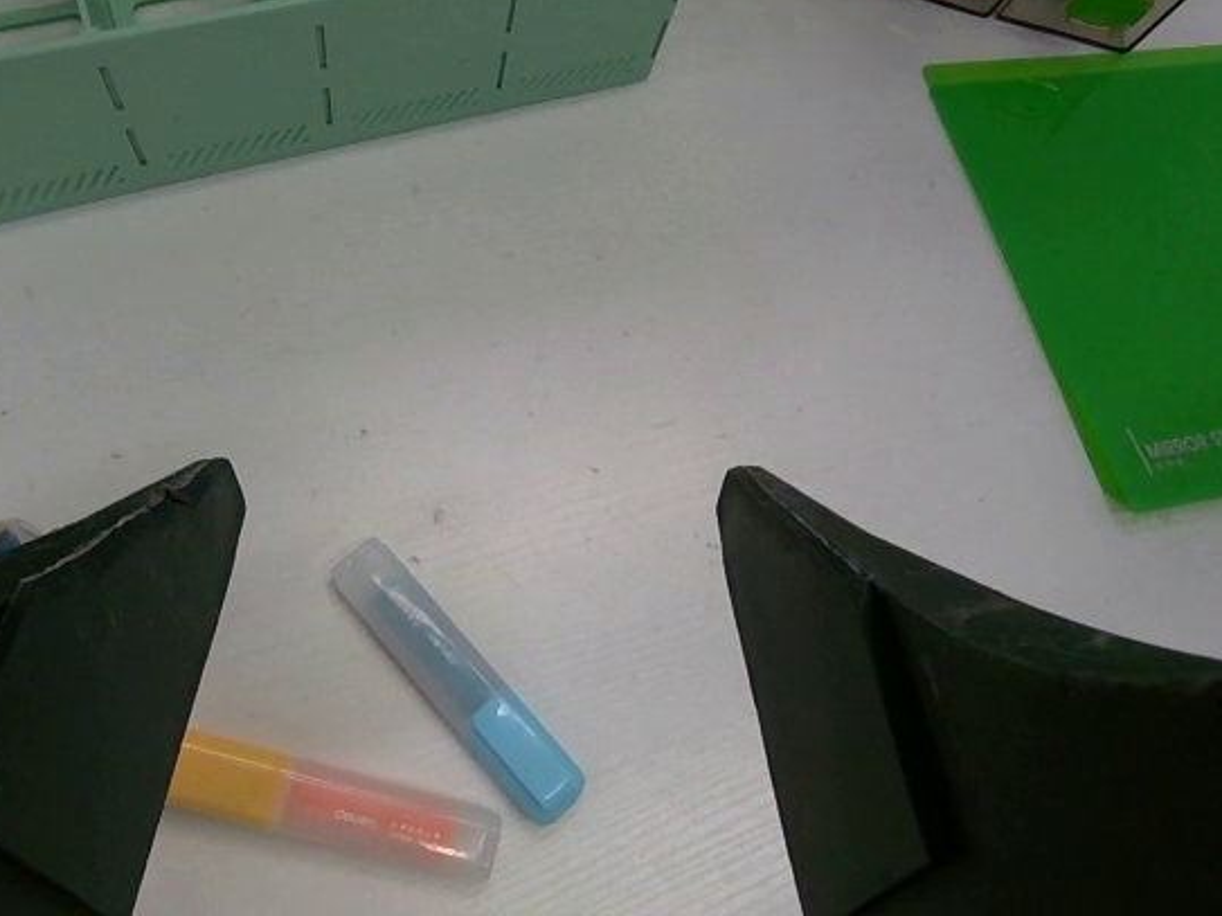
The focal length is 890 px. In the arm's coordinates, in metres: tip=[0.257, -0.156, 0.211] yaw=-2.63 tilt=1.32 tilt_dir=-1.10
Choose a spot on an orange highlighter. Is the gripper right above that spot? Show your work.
Orange highlighter: at (266, 791)
Spot straight below the gripper: (419, 645)
Gap right in the picture ≈ -0.048 m
Gap up in the picture ≈ -0.049 m
Picture right, in the arm's axes = (cos(yaw), sin(yaw)) = (cos(-2.63), sin(-2.63)) = (-0.872, -0.490)
Picture up, in the arm's axes = (-sin(yaw), cos(yaw)) = (0.490, -0.872)
Move = gap right × picture right + gap up × picture up = -0.048 × (-0.872, -0.490) + (-0.049) × (0.490, -0.872) = (0.018, 0.066) m
Target = tip + move = (0.257, -0.156) + (0.018, 0.066) = (0.275, -0.090) m
Length of the move = √(0.018² + 0.066²) = 0.068 m
Lined up (within 0.02 m)? 0.068 ≥ 0.02, so no
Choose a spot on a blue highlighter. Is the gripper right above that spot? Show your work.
Blue highlighter: at (487, 714)
Spot straight below the gripper: (419, 645)
Gap right in the picture ≈ 0.025 m
Gap up in the picture ≈ -0.023 m
Picture right, in the arm's axes = (cos(yaw), sin(yaw)) = (cos(-2.63), sin(-2.63)) = (-0.872, -0.490)
Picture up, in the arm's axes = (-sin(yaw), cos(yaw)) = (0.490, -0.872)
Move = gap right × picture right + gap up × picture up = 0.025 × (-0.872, -0.490) + (-0.023) × (0.490, -0.872) = (-0.033, 0.008) m
Target = tip + move = (0.257, -0.156) + (-0.033, 0.008) = (0.224, -0.148) m
Length of the move = √((-0.033)² + 0.008²) = 0.034 m
Lined up (within 0.02 m)? 0.034 ≥ 0.02, so no
